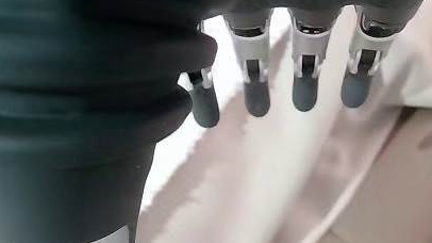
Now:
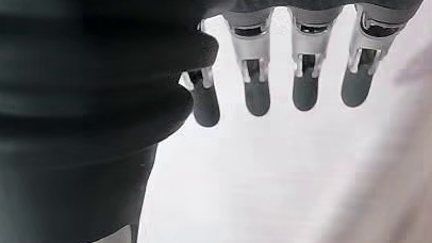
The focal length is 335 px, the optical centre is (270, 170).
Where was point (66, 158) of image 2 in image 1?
on the gripper
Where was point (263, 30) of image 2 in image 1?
on the gripper
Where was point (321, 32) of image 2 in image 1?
on the gripper
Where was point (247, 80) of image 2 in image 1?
on the gripper
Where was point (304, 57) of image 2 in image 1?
on the gripper
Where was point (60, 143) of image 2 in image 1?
on the gripper
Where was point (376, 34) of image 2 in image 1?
on the gripper
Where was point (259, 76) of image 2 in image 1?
on the gripper
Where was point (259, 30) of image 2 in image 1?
on the gripper
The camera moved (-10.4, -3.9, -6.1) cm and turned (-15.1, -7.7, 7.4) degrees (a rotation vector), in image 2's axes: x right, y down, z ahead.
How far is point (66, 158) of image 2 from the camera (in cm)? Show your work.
Match in image 1: it moves with the camera, so can't triangulate
Depth ~ 5.1 cm
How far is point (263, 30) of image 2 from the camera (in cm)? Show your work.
Match in image 1: it moves with the camera, so can't triangulate
Depth ~ 13.9 cm
